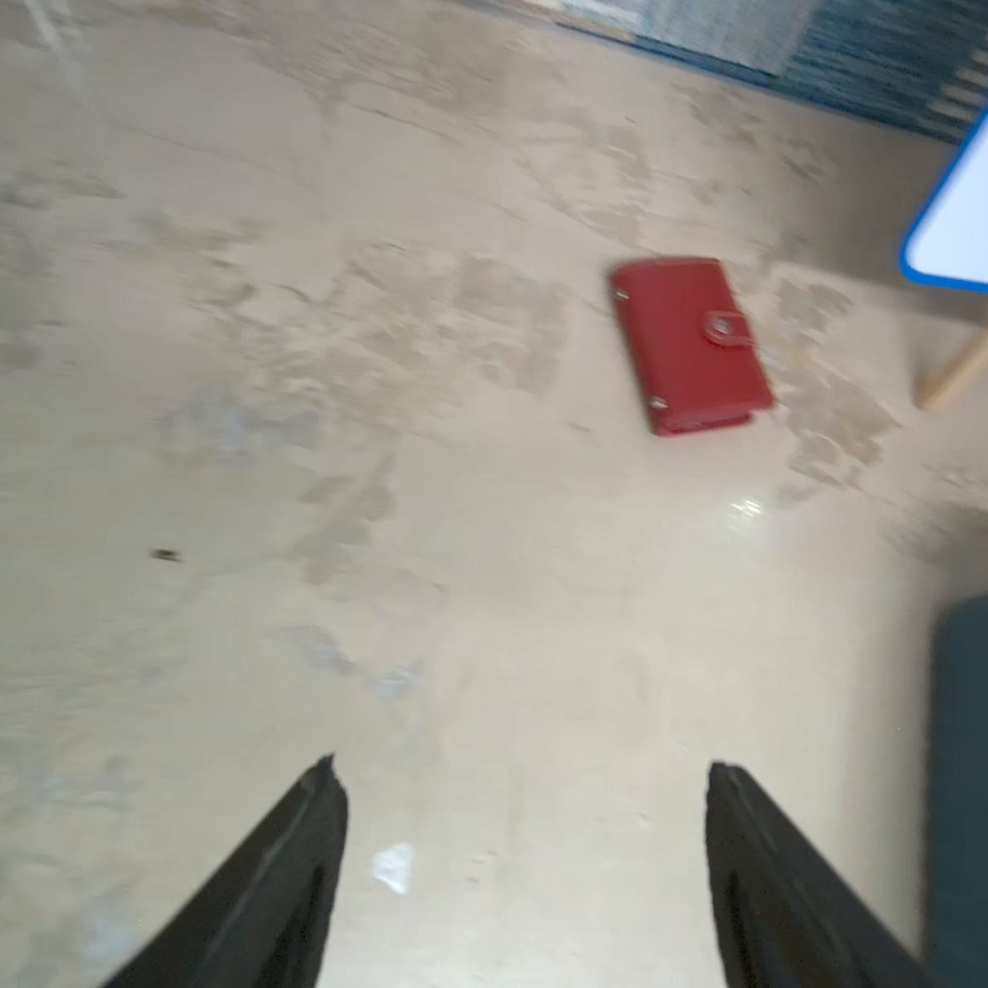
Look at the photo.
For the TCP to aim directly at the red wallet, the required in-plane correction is 9cm right and 1cm up.
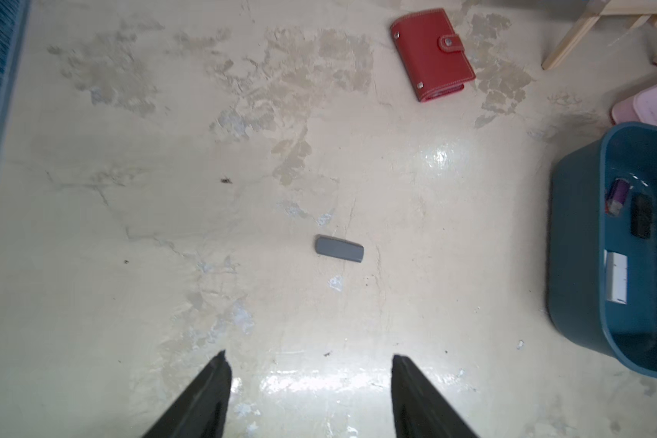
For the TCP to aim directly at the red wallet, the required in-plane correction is 15cm right and 13cm up.
